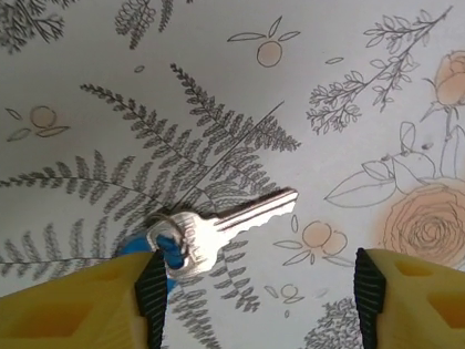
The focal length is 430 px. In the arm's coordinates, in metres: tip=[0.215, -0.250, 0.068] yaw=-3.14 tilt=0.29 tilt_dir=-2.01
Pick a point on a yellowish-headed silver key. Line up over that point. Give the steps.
Yellowish-headed silver key: pixel (206, 235)
Spot straight below the gripper: (239, 183)
Error right in the picture: about -0.012 m
Error up in the picture: about -0.018 m
Picture right, in the arm's axes = (cos(yaw), sin(yaw)) = (cos(-3.14), sin(-3.14)) = (-1.000, -0.002)
Picture up, in the arm's axes = (-sin(yaw), cos(yaw)) = (0.002, -1.000)
Move = error right * picture right + error up * picture up = -0.012 * (-1.000, -0.002) + (-0.018) * (0.002, -1.000) = (0.012, 0.018) m
Goal = tip + move = (0.215, -0.250) + (0.012, 0.018) = (0.227, -0.232) m
Length of the move = sqrt(0.012^2 + 0.018^2) = 0.022 m
Already lined up (within 0.02 m)? 0.022 >= 0.02, so no
